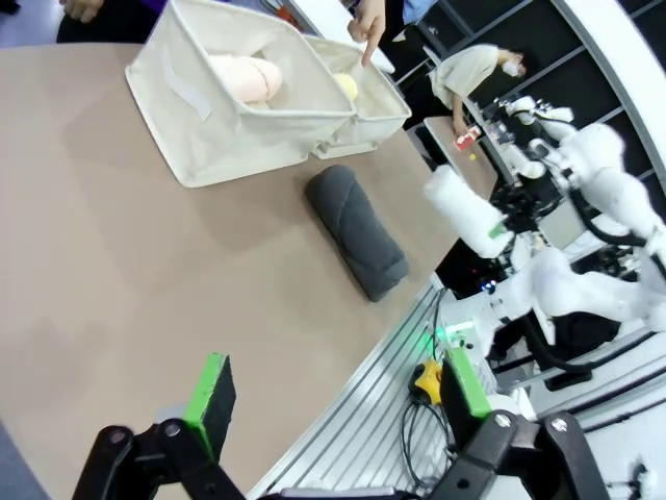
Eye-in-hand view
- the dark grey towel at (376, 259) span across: 7.2 cm.
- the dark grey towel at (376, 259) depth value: 56.3 cm.
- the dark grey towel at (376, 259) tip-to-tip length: 20.6 cm.
